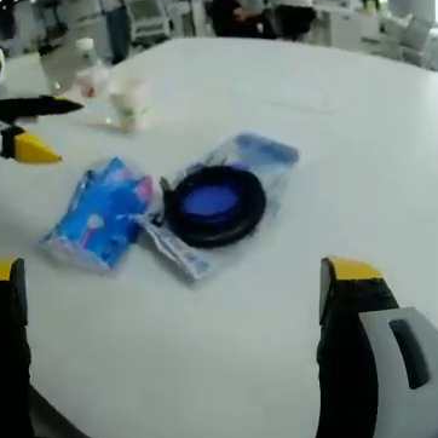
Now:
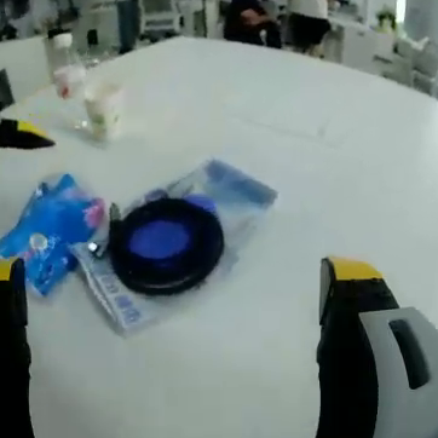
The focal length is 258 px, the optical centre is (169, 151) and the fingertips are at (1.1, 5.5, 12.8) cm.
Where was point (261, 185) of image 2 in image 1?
[285, 147]
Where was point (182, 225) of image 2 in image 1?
[227, 187]
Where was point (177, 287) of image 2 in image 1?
[232, 237]
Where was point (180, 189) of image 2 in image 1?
[217, 160]
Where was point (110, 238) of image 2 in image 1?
[166, 207]
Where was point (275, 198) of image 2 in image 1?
[298, 157]
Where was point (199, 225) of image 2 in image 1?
[242, 185]
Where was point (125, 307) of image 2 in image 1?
[193, 261]
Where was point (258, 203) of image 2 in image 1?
[283, 162]
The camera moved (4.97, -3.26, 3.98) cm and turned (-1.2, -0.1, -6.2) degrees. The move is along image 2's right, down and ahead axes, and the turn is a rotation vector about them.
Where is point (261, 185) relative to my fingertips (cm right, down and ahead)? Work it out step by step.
In image 1: (285, 147)
Lens distortion: small
Without the rotation = (285, 147) rotated by (1.2, 0.1, 6.2) degrees = (286, 154)
Parallax in y = 154 - 185 = -31 px
Pixels from centre = 154 - 151 = 3 px
Depth = (focal length * move down - pixels from centre * move ahead) / parallax = (258 * (-3.26) - 3 * 3.98) / (-31) = (-841.08 - 11.94) / (-31) = -853.02 / (-31) = 27.5 cm
Right of the camera: about 10.4 cm
Down from the camera: about 3.9 cm
From the fingertips = (right, down, depth) - fingertips = (10.4, 3.9, 27.5) - (1.1, 5.5, 12.8) = (9.3, -1.6, 14.7) cm
Would the fingertips close on that exact spot? no
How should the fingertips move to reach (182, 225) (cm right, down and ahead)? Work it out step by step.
In image 1: (227, 187)
Lens distortion: small
Without the rotation = (227, 187) rotated by (1.2, 0.1, 6.2) degrees = (223, 188)
Parallax in x = 223 - 182 = 41 px
Pixels from centre = 223 - 169 = 54 px
Depth = (focal length * move right - pixels from centre * move ahead) / parallax = (258 * 4.97 - 54 * 3.98) / 41 = (1282.26 - 214.92) / 41 = 1067.34 / 41 = 26.0 cm
Right of the camera: about 1.3 cm
Down from the camera: about 7.7 cm
From the fingertips = (right, down, depth) - fingertips = (1.3, 7.7, 26.0) - (1.1, 5.5, 12.8) = (0.2, 2.2, 13.2) cm
Would the fingertips close on that exact spot? no
